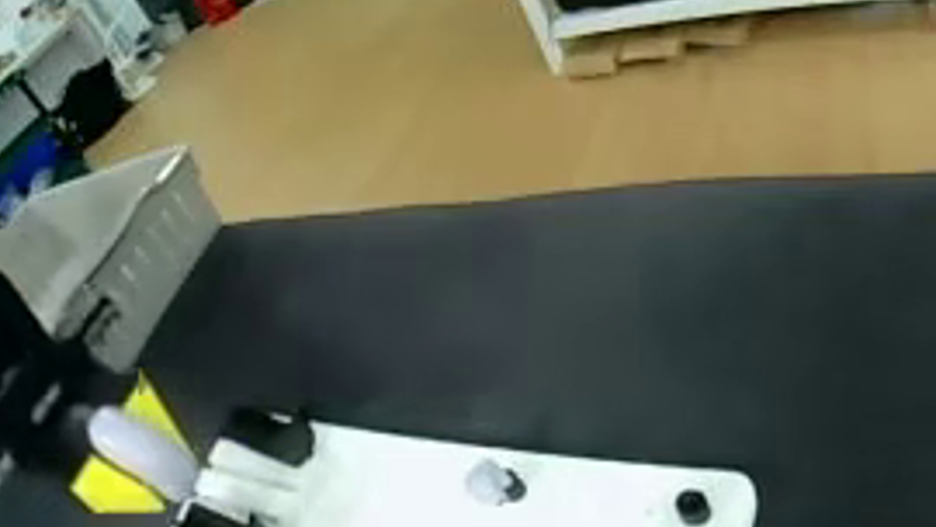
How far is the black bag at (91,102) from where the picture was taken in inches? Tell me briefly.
Maybe 147.9 inches.

